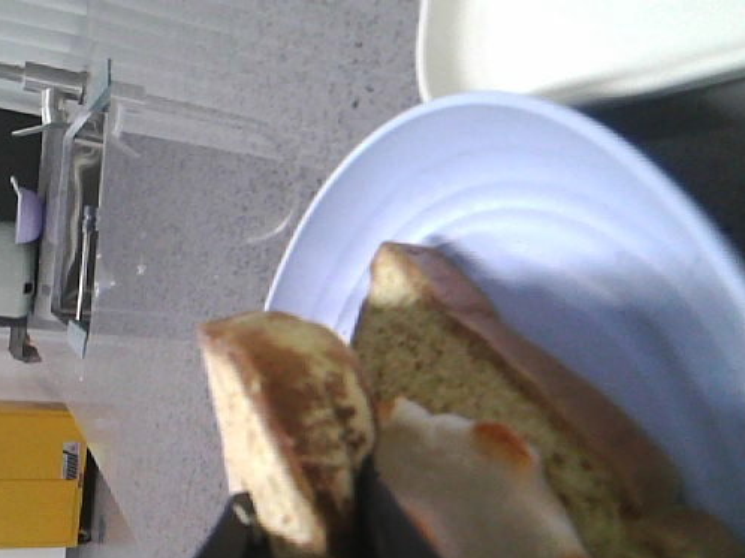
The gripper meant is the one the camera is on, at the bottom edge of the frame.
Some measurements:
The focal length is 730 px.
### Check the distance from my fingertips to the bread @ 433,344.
About 7.0 centimetres.

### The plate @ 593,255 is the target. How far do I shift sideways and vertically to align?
Right: 5.8 centimetres; up: 3.3 centimetres.

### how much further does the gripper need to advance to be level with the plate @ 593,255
About 5.4 centimetres.

